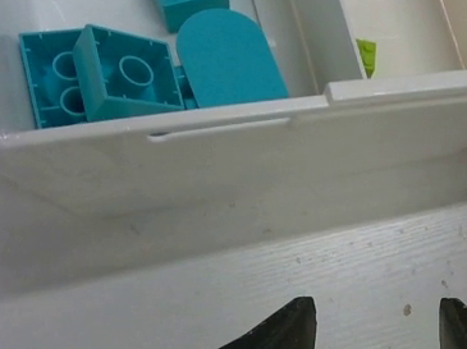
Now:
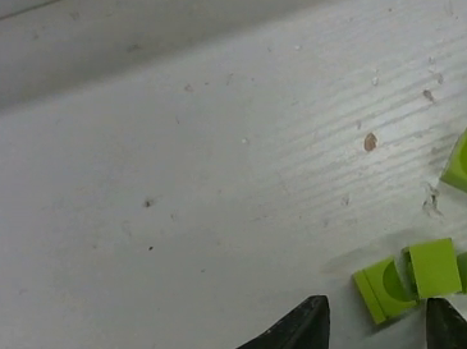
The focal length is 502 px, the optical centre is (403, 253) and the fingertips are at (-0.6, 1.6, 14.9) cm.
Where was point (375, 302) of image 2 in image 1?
out of view
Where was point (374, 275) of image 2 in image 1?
out of view
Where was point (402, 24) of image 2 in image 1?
[432, 238]
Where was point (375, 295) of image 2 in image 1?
out of view
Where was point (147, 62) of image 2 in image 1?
[275, 239]
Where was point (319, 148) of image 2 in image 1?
[374, 309]
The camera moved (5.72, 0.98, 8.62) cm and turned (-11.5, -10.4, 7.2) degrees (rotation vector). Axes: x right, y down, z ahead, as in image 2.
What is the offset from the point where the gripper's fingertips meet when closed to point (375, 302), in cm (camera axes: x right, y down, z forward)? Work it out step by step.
In image 1: out of view, so can't triangulate
Depth by eye ≈ 14.0 cm
Right of the camera = (x − centre x) × depth ÷ focal length = (375 − 403) × 14.0 ÷ 502 = -0.8 cm
Down from the camera = (y − centre y) × depth ÷ focal length = (302 − 253) × 14.0 ÷ 502 = 1.4 cm
From the fingertips = (right, down, depth) − fingertips = (-0.8, 1.4, 14.0) − (-0.6, 1.6, 14.9) = (-0.2, -0.2, -0.9) cm
Between the fingers? yes
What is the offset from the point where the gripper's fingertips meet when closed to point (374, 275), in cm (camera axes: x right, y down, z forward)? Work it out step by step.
In image 1: out of view, so can't triangulate
Depth by eye ≈ 14.1 cm
Right of the camera = (x − centre x) × depth ÷ focal length = (374 − 403) × 14.1 ÷ 502 = -0.8 cm
Down from the camera = (y − centre y) × depth ÷ focal length = (275 − 253) × 14.1 ÷ 502 = 0.6 cm
From the fingertips = (right, down, depth) − fingertips = (-0.8, 0.6, 14.1) − (-0.6, 1.6, 14.9) = (-0.2, -1.0, -0.8) cm
Between the fingers? maybe
